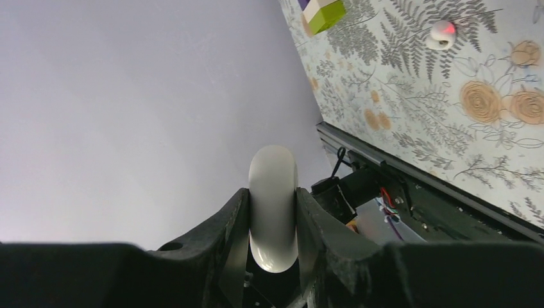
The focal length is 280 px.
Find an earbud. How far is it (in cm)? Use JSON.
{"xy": [442, 35], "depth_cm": 22.6}
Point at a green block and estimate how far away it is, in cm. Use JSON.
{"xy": [331, 13], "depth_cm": 36.8}
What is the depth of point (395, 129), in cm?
39.3
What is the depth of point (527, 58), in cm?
18.5
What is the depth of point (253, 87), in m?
0.742
